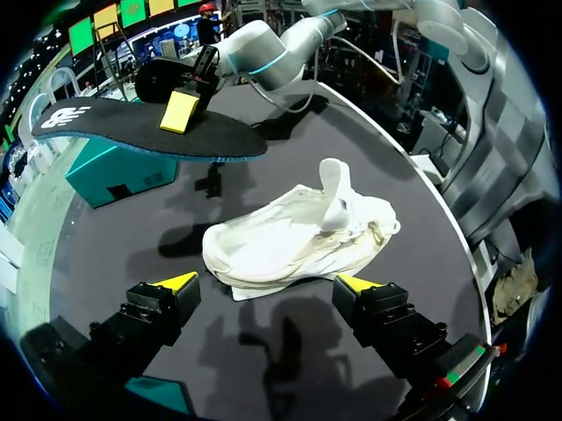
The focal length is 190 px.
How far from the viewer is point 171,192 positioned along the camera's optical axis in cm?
35.6

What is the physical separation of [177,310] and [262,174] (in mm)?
331

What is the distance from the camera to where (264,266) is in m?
0.183

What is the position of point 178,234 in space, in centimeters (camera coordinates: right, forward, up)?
(-17.3, 30.0, -4.4)

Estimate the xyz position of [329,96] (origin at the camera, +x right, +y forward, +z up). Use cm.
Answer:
(23.2, 66.2, 48.8)

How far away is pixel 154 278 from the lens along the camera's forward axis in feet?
0.822

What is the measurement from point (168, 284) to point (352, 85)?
10.146ft

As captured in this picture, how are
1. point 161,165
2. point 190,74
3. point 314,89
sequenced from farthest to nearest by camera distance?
point 314,89, point 161,165, point 190,74

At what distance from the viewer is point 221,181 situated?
0.368m

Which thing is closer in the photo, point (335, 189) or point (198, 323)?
point (335, 189)

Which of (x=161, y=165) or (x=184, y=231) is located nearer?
(x=184, y=231)

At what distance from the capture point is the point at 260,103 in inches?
23.42

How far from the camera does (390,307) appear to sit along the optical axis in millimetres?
62

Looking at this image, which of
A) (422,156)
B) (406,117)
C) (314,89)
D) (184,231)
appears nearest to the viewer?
(184,231)

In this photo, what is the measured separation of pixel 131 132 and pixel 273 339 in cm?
27.6

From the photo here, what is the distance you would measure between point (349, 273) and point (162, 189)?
40.7cm

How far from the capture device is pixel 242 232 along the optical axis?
0.195 metres

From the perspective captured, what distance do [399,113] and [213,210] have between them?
254.0 centimetres

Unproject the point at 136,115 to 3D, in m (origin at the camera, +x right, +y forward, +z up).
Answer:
(-0.117, 0.109, 0.080)

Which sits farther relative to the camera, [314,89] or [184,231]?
[314,89]

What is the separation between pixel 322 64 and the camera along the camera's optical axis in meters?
1.910

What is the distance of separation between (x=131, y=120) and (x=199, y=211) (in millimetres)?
238

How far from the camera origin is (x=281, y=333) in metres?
0.211
